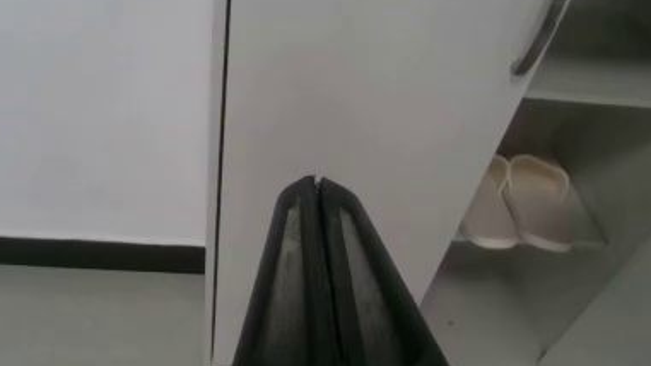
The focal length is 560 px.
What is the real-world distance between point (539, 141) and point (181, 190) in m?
0.534

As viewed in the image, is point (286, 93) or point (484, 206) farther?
point (484, 206)

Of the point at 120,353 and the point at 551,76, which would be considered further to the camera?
the point at 120,353

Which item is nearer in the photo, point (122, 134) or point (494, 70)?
point (494, 70)

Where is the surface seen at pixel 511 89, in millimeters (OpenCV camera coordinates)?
(143, -72, 458)

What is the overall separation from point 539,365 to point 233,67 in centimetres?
64.6

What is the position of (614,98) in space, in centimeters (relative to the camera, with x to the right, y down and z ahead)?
(27.9, -8.1, 57.9)

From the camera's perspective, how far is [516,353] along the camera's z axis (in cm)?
83.6

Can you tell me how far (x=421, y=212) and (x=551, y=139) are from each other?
1.315ft

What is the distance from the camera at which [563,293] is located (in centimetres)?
80.0

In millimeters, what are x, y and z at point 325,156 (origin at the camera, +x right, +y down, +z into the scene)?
(-2, -22, 474)

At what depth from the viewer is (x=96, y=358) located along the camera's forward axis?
2.715 ft

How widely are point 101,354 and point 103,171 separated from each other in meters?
0.288

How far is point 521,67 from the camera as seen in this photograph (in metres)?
0.437

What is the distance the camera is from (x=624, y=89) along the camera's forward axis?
1.943 ft

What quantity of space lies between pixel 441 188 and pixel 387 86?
132 millimetres

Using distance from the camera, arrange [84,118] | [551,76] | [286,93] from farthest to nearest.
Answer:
[84,118]
[551,76]
[286,93]

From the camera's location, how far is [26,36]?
66.3cm

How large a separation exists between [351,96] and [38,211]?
639 millimetres

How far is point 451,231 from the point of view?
1.857 feet

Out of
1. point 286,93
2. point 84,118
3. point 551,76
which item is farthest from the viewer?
point 84,118

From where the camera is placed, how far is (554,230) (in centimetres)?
71.5

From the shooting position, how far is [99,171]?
80.9 centimetres
